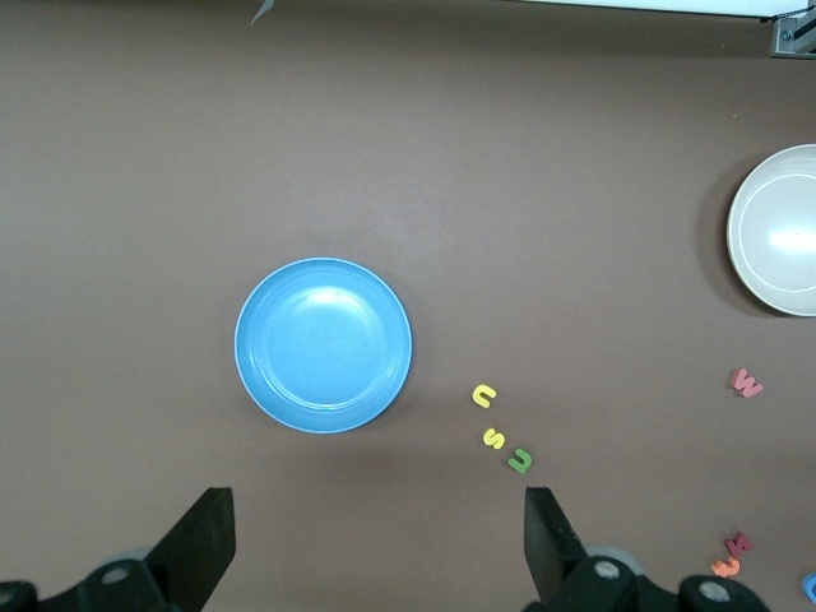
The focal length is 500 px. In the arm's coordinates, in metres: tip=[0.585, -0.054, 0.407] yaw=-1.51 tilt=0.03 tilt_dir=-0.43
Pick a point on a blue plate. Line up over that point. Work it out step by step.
Blue plate: at (321, 330)
Spot straight below the gripper: (398, 345)
Error right in the image ≈ -0.088 m
Error up in the image ≈ 0.017 m
Image right, in the arm's axes = (cos(yaw), sin(yaw)) = (cos(-1.51), sin(-1.51)) = (0.061, -0.998)
Image up, in the arm's axes = (-sin(yaw), cos(yaw)) = (0.998, 0.061)
Move = error right · image right + error up · image up = -0.088 · (0.061, -0.998) + 0.017 · (0.998, 0.061) = (0.012, 0.089) m
New position = tip + move = (0.585, -0.054) + (0.012, 0.089) = (0.597, 0.035) m
Distance to move = √(0.012² + 0.089²) = 0.090 m
Already lined up (within 0.02 m)? 0.090 ≥ 0.02, so no
